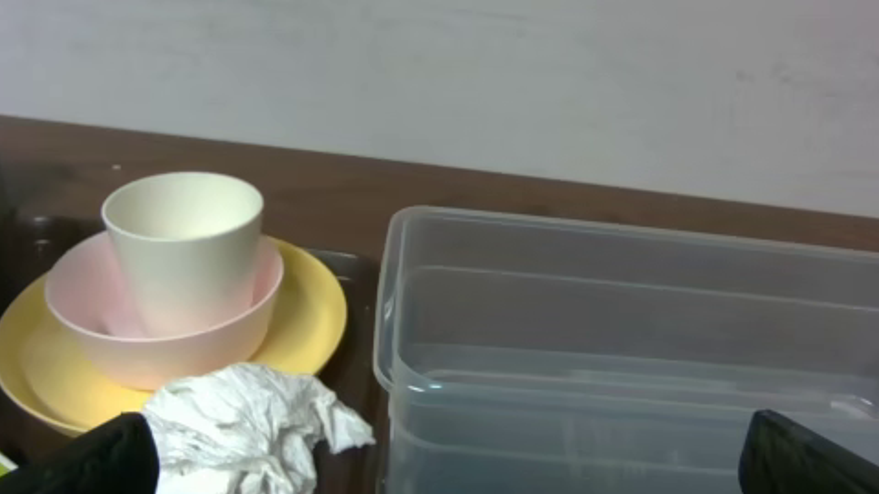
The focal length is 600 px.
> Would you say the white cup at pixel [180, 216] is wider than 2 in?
yes
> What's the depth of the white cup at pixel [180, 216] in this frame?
0.322 m
